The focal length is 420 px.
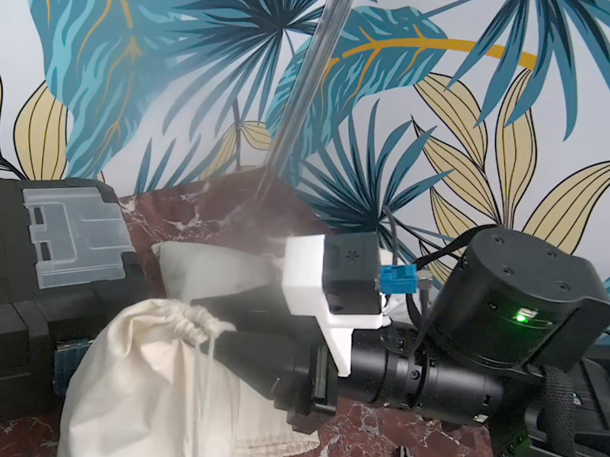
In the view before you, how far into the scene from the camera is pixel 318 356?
26.6 centimetres

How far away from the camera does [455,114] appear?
78.7 cm

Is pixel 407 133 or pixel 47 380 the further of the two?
pixel 407 133

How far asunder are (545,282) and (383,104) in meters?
0.642

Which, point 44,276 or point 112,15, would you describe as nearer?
point 44,276

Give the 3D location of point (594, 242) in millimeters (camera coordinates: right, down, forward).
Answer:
(380, 25, 714)

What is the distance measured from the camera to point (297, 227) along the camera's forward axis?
0.877m

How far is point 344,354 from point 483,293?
0.261 feet

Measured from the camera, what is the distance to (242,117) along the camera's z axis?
2.865ft

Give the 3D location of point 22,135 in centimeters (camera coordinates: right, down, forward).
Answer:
(-39.5, -12.7, 52.8)

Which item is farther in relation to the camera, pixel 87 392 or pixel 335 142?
pixel 335 142

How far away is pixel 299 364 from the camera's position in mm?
264

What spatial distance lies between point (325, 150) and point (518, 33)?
36.0 cm

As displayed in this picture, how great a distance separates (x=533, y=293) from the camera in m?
0.252

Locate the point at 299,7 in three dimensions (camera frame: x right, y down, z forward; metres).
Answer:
(-0.023, -0.363, 0.814)

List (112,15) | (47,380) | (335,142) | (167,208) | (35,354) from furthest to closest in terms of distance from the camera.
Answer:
1. (335,142)
2. (167,208)
3. (112,15)
4. (47,380)
5. (35,354)

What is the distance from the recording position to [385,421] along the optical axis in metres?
0.627

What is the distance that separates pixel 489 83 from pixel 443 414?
0.572m

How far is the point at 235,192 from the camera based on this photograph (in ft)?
2.875

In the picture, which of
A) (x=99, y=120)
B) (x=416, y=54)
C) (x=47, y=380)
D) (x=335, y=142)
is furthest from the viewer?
(x=335, y=142)

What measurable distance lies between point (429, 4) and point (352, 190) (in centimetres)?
31.7

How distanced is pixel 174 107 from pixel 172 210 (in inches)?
6.67

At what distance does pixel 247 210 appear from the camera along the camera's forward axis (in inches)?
33.44
